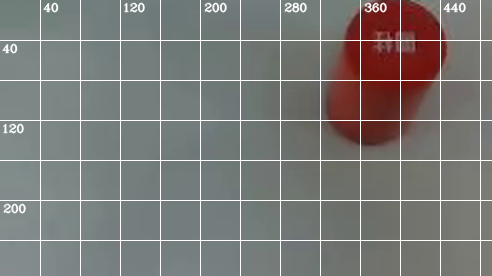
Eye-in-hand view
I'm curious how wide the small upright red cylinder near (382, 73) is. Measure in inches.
1.1 in

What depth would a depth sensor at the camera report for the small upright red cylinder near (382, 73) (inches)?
13.4 in

